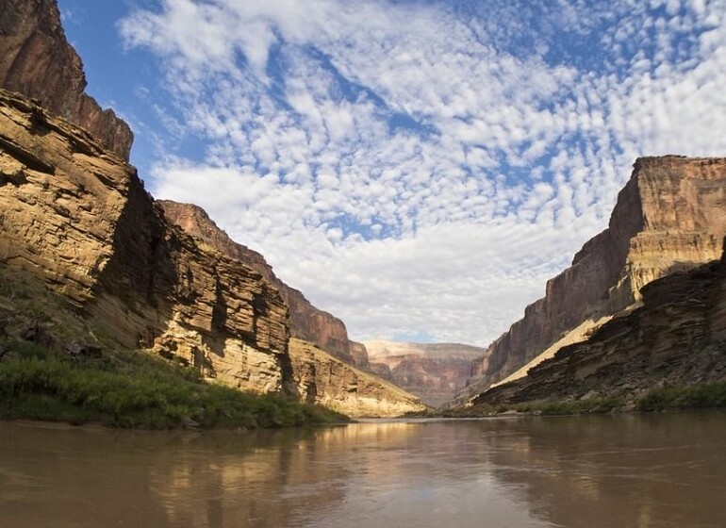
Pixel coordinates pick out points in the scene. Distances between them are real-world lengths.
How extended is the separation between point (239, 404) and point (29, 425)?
982 centimetres

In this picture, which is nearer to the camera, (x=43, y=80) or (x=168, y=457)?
(x=168, y=457)

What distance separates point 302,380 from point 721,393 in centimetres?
5791

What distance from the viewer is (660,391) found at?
30.4 meters

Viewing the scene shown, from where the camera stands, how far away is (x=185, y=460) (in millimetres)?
8430

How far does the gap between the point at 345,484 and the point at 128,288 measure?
2846cm

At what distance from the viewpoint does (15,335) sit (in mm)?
13531

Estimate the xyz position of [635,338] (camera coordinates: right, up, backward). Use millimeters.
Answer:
(27735, -7643, -50125)

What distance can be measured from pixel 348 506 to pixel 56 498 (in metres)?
2.88

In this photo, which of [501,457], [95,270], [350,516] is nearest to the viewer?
[350,516]

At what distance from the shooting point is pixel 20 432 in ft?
30.4

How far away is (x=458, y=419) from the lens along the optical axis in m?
54.7

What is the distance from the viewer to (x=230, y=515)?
4711 millimetres

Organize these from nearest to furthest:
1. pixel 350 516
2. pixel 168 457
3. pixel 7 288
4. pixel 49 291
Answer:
1. pixel 350 516
2. pixel 168 457
3. pixel 7 288
4. pixel 49 291

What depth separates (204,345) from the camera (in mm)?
40156

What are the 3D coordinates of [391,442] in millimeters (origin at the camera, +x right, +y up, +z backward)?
(962, -5974, -16438)

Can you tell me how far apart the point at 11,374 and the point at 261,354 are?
3903cm

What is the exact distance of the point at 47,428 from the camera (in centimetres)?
1037

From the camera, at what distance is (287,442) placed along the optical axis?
14.1 meters

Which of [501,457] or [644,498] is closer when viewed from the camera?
[644,498]

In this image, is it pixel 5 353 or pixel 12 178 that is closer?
pixel 5 353

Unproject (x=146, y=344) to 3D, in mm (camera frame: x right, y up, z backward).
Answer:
(-14209, -5293, -32281)

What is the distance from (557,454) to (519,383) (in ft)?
230
